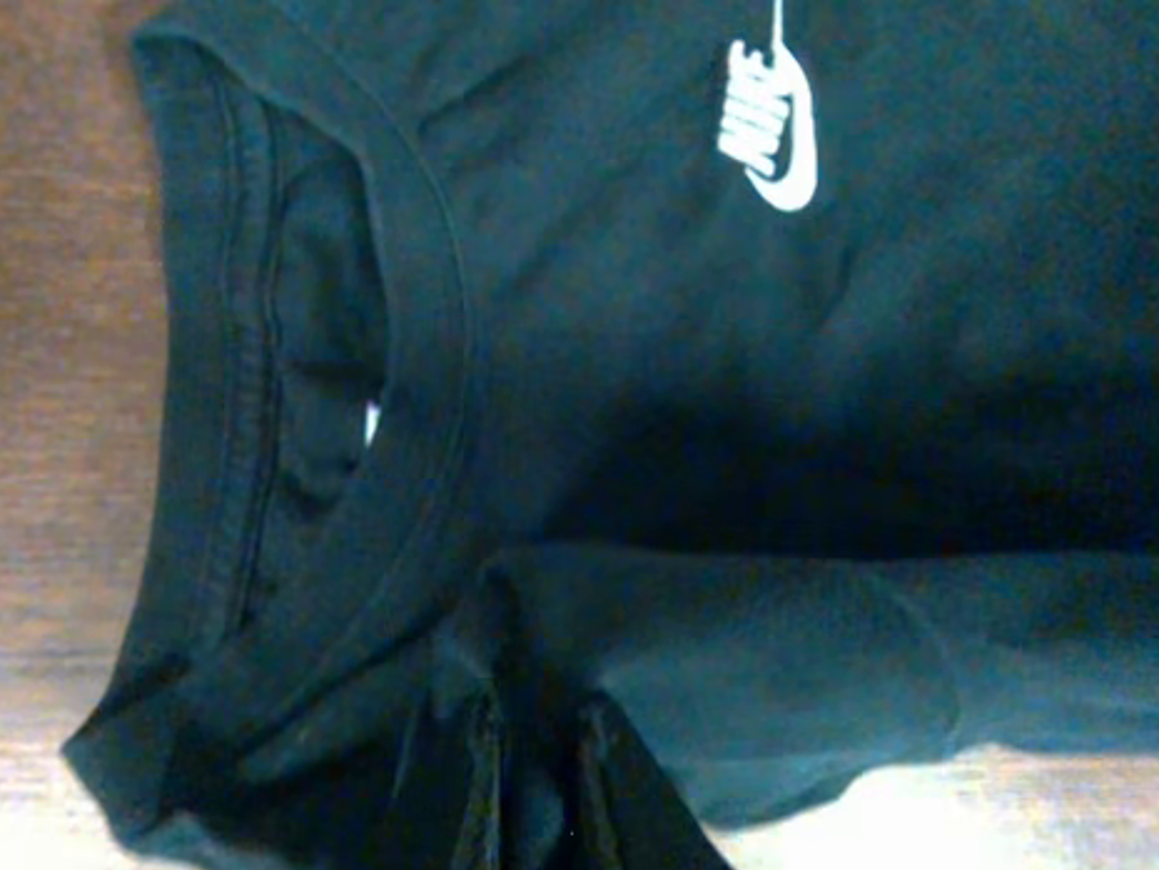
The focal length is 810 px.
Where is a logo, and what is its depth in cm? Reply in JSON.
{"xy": [768, 113], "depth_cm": 18.8}
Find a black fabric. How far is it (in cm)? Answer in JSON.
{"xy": [828, 494], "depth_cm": 19.1}
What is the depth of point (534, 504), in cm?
18.5
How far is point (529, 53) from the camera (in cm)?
18.3
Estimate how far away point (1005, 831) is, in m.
0.192
